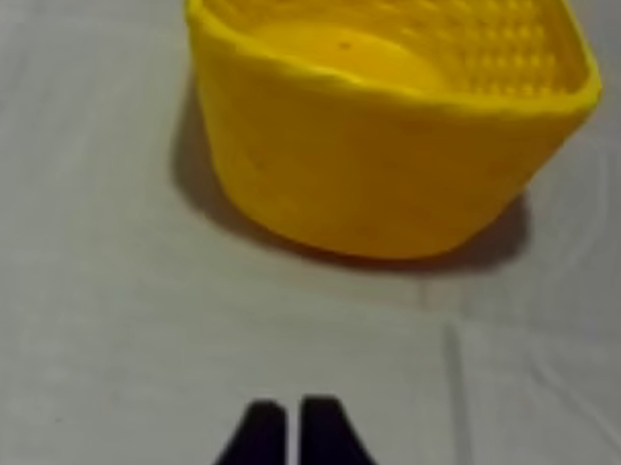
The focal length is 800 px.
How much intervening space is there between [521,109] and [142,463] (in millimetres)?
192

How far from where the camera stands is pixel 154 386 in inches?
11.69

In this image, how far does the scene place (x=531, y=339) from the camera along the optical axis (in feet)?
1.175

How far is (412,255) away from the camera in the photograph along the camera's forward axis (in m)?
0.363

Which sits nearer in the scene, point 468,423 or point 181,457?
point 181,457

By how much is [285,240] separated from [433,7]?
202mm

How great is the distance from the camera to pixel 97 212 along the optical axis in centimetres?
35.2

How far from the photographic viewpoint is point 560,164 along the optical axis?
0.461 meters

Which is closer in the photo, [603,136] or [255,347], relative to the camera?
[255,347]

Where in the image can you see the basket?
(384, 85)

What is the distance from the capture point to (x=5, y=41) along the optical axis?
423mm

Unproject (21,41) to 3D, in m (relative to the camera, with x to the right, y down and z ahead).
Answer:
(-0.165, -0.111, 0.427)

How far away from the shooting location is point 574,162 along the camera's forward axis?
1.531ft

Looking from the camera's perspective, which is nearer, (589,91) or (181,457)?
(181,457)

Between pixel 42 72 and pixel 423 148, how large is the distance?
0.226 m

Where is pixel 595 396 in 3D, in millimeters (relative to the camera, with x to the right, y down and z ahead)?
(130, 74, 343)

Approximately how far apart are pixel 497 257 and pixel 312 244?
0.098 meters

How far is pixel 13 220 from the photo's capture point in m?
0.337
